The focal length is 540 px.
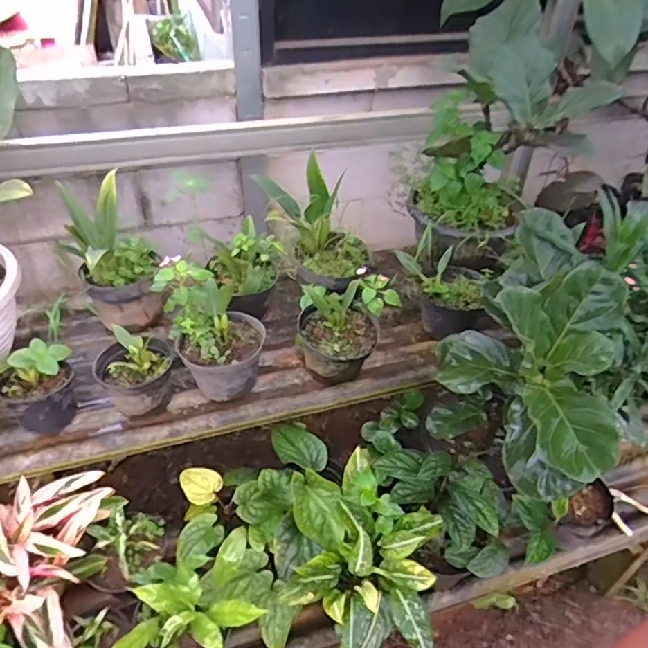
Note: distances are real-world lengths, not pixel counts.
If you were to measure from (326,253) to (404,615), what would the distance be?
30.75 inches

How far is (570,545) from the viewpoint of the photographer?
3.978 feet

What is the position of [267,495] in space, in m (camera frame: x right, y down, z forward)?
(-0.115, 0.349, 1.091)

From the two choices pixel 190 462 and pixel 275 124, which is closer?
pixel 275 124

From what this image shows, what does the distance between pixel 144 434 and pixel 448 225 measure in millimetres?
850

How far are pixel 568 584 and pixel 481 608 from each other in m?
0.26

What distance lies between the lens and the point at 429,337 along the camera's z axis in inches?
51.39

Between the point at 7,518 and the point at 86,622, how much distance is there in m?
0.25

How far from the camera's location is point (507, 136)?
1177 millimetres

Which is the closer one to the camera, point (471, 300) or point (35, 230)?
point (471, 300)

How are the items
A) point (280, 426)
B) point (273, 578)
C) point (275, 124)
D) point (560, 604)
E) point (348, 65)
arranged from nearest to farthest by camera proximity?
point (273, 578)
point (280, 426)
point (275, 124)
point (560, 604)
point (348, 65)

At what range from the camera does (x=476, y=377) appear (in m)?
0.93

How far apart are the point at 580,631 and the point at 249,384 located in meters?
1.18

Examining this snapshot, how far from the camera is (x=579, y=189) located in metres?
1.36

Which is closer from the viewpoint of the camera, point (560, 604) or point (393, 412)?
point (393, 412)

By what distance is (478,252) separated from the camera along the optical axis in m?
1.33

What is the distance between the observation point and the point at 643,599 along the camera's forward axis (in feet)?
4.98

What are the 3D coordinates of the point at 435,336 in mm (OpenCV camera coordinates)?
(272, 31, 1303)

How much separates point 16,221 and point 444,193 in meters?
1.26

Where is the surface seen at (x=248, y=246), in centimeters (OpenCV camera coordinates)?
(-17.9, -18.4, 127.6)

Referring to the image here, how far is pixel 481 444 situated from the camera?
1186 millimetres

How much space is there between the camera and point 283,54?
1773 mm

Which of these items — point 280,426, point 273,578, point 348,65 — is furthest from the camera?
point 348,65
